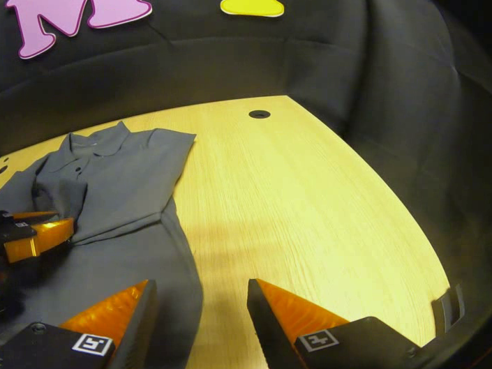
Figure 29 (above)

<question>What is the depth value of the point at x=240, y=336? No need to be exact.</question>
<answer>It's roughly 0.16 meters from the lens.</answer>
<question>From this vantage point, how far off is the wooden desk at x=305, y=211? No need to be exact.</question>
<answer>Roughly 0.28 meters.</answer>
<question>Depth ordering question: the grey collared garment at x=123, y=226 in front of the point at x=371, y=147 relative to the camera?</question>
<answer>Yes</answer>
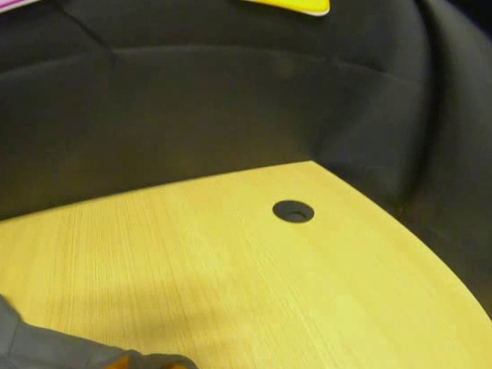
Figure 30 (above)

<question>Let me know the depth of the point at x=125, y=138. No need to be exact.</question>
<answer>Its depth is about 0.33 meters.</answer>
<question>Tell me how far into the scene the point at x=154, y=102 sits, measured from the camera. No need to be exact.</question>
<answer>It's 0.32 meters away.</answer>
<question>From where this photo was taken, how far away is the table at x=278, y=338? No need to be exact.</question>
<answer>It's roughly 0.19 meters from the lens.</answer>
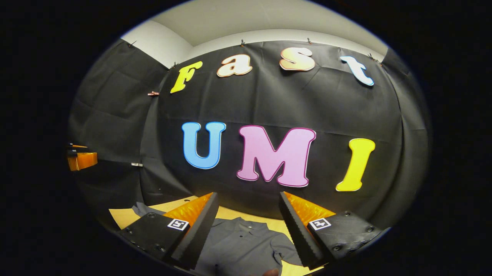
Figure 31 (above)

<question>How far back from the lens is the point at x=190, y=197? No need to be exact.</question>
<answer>0.79 meters.</answer>
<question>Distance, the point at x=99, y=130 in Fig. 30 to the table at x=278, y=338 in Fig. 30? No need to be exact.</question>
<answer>Roughly 0.31 meters in a straight line.</answer>
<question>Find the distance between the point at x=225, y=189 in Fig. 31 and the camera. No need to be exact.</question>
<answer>Depth: 0.68 meters.</answer>
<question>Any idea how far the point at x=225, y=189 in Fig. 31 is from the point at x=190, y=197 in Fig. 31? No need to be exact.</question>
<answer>Just about 0.36 meters.</answer>
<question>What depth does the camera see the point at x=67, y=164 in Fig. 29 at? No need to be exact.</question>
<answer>Roughly 0.41 meters from the viewpoint.</answer>
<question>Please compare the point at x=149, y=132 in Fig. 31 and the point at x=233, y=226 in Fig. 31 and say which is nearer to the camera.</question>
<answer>That's the point at x=233, y=226 in Fig. 31.</answer>
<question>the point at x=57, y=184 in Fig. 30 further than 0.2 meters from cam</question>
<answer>Yes</answer>
